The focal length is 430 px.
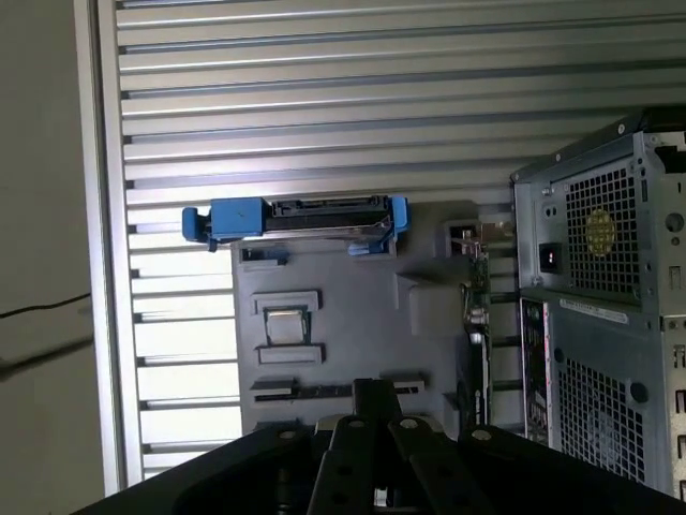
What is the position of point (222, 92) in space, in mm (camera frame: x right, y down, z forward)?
(-107, -150, 373)

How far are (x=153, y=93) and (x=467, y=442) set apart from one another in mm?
389

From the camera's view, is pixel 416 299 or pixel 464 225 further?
pixel 464 225

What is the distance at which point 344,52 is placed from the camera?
371 mm

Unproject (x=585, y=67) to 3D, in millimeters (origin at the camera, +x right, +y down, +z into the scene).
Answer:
(212, -171, 367)

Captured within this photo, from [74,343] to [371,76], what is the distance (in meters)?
1.16

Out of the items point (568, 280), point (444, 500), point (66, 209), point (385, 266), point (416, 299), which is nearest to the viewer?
point (444, 500)

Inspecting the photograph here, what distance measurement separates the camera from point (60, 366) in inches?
45.73

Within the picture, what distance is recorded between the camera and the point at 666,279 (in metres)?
0.20

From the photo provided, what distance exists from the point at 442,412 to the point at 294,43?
0.35 meters

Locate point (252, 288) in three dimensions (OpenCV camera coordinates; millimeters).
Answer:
(-79, 22, 366)

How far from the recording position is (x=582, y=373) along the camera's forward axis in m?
0.27

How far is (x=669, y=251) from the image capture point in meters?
0.20

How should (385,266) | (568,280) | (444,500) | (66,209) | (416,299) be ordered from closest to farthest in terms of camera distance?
(444,500) → (416,299) → (568,280) → (385,266) → (66,209)

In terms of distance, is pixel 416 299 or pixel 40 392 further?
pixel 40 392

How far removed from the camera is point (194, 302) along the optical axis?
1.230 ft

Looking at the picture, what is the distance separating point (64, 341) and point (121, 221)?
1.00 metres

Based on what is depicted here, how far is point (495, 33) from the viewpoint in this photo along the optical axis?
0.37 meters

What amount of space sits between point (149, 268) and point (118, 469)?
0.18 meters

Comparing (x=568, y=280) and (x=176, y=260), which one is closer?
(x=568, y=280)

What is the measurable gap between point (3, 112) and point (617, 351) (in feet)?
5.00

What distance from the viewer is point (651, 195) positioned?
20.3 cm

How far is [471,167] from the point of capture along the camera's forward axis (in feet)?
1.22
